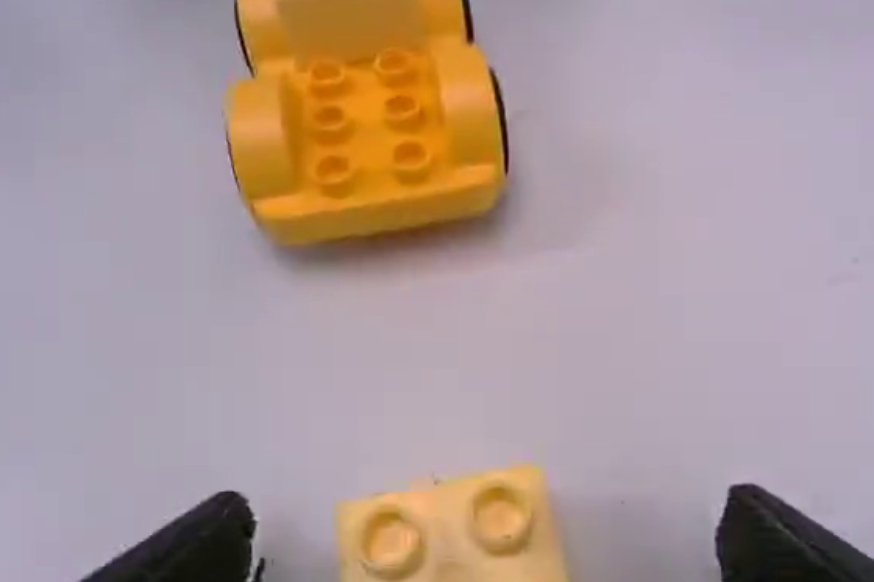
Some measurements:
The lateral move that lines the hand up with the yellow block @ (454, 571) is 0.2 inches left.
The distance from the camera to the yellow block @ (454, 571) is 3.5 inches.
